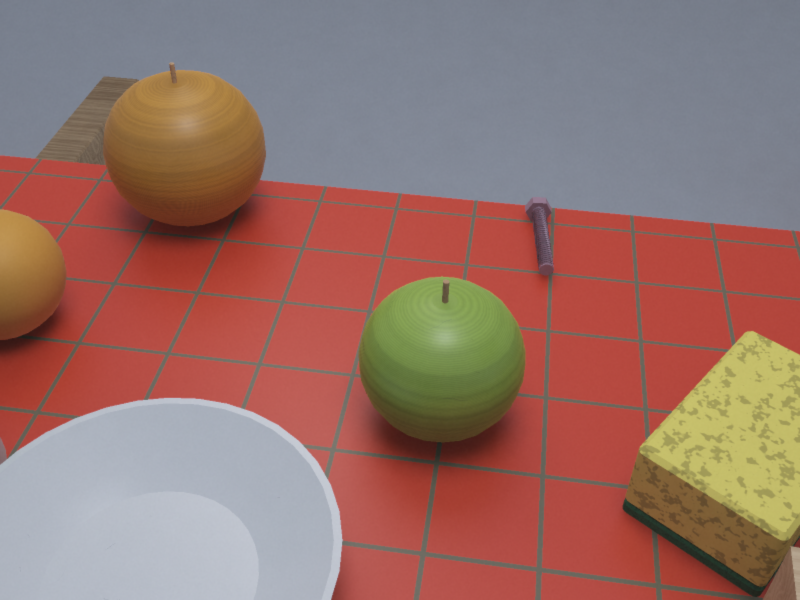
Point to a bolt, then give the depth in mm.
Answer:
[541,232], 477 mm

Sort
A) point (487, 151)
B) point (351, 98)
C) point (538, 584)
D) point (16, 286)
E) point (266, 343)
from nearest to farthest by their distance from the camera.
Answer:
point (538, 584), point (16, 286), point (266, 343), point (487, 151), point (351, 98)

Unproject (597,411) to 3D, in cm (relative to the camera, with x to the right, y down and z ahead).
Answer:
(8.7, 4.9, 39.6)

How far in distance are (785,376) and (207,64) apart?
2414 millimetres

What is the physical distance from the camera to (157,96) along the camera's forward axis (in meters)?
0.448

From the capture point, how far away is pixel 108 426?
1.179 feet

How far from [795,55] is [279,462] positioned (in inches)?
106.56

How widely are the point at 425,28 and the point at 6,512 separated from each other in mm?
2594

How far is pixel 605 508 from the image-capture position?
0.358m

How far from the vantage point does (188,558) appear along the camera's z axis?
1.097 ft

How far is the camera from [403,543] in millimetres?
345

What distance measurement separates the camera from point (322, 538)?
1.054 ft

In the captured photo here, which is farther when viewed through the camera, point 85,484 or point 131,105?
point 131,105

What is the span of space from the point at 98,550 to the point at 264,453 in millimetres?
70

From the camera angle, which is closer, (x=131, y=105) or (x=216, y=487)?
(x=216, y=487)

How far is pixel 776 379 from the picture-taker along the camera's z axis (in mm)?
358

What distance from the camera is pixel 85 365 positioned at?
41.4 cm

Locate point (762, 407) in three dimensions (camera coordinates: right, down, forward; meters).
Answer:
(0.140, 0.041, 0.347)
